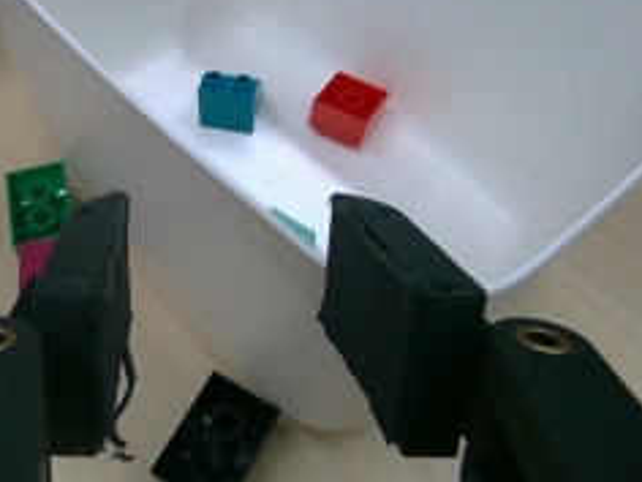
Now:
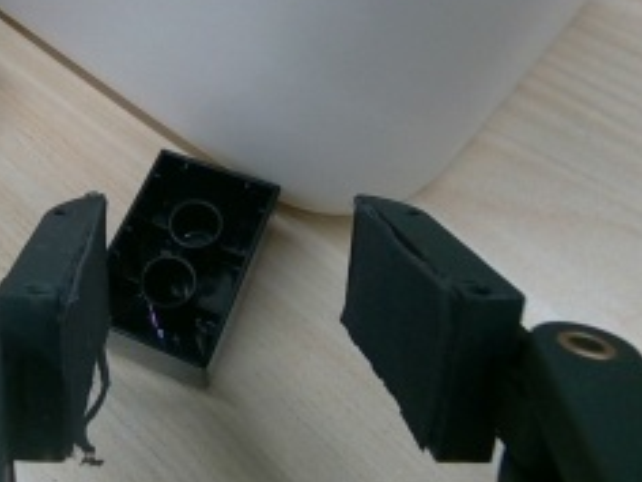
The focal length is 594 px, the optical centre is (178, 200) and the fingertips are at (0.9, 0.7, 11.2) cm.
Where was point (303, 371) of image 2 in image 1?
out of view
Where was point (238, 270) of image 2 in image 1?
[253, 448]
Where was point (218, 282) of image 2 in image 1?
[239, 459]
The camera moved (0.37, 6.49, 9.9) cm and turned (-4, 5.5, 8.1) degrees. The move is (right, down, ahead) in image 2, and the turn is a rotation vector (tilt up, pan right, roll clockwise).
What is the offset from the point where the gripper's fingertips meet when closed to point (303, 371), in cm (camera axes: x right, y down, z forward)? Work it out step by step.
Same point in image 1: out of view, so can't triangulate
Depth by eye ≈ 14.4 cm
Right of the camera = (x − centre x) × depth / focal length = (303 − 178) × 14.4 / 594 = 3.0 cm
Down from the camera = (y − centre y) × depth / focal length = (371 − 200) × 14.4 / 594 = 4.1 cm
From the fingertips = (right, down, depth) − fingertips = (3.0, 4.1, 14.4) − (0.9, 0.7, 11.2) = (2.1, 3.4, 3.2) cm
If I closed now, would that point be between the fingertips? no
